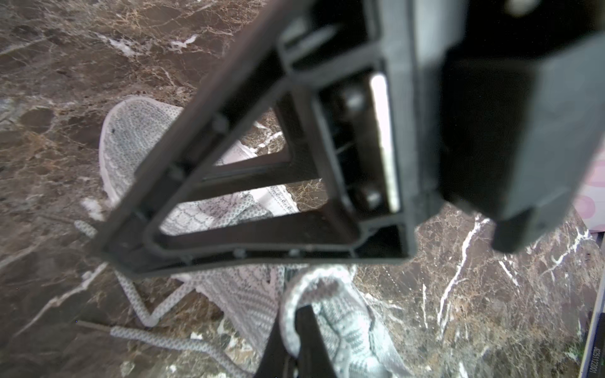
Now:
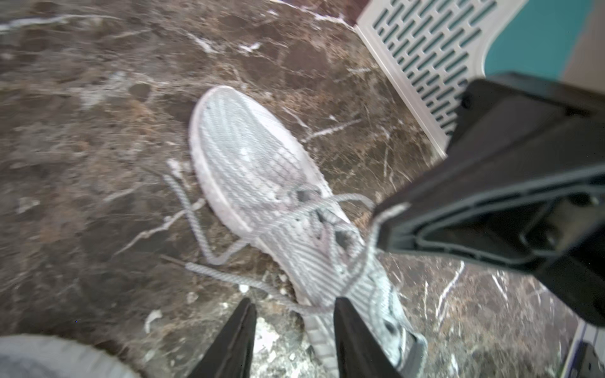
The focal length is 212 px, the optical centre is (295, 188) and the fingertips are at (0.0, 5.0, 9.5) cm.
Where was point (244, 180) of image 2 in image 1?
[165, 219]
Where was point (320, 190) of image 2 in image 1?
[270, 212]
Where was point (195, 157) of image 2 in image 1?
[109, 194]
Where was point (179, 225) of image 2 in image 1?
[103, 280]
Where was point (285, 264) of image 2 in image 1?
[231, 319]
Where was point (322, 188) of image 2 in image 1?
[277, 206]
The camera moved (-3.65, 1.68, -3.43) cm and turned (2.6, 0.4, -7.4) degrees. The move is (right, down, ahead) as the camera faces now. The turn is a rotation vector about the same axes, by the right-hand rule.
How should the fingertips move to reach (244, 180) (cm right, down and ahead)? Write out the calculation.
Same point in image 1: (165, 219)
Lens distortion: small
Without the rotation = (165, 219) rotated by (-2.6, -0.4, 7.4) degrees = (159, 212)
Disparity in x = 159 - 244 = -85 px
Pixels from centre = 159 - 295 = -136 px
Depth = (focal length * move right - pixels from centre * move ahead) / disparity = (212 * (-3.65) - (-136) * (-3.43)) / (-85) = (-773.8 - 466.48) / (-85) = -1240.28 / (-85) = 14.6 cm
Right of the camera = (x - centre x) * depth / focal length = (244 - 295) * 14.6 / 212 = -3.5 cm
Down from the camera = (y - centre y) * depth / focal length = (180 - 188) * 14.6 / 212 = -0.6 cm
Offset = (right, down, depth) - fingertips = (-3.5, -0.6, 14.6) - (0.0, 5.0, 9.5) = (-3.5, -5.6, 5.1) cm
Would the fingertips close on that exact spot? no
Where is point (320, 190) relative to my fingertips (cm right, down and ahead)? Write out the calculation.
Same point in image 1: (270, 212)
Lens distortion: small
Without the rotation = (270, 212) rotated by (-2.6, -0.4, 7.4) degrees = (265, 218)
Disparity in x = 265 - 320 = -55 px
Pixels from centre = 265 - 295 = -30 px
Depth = (focal length * move right - pixels from centre * move ahead) / disparity = (212 * (-3.65) - (-30) * (-3.43)) / (-55) = (-773.8 - 102.9) / (-55) = -876.7 / (-55) = 15.9 cm
Right of the camera = (x - centre x) * depth / focal length = (320 - 295) * 15.9 / 212 = 1.9 cm
Down from the camera = (y - centre y) * depth / focal length = (190 - 188) * 15.9 / 212 = 0.1 cm
Offset = (right, down, depth) - fingertips = (1.9, 0.1, 15.9) - (0.0, 5.0, 9.5) = (1.9, -4.9, 6.4) cm
Would the fingertips close on that exact spot? no
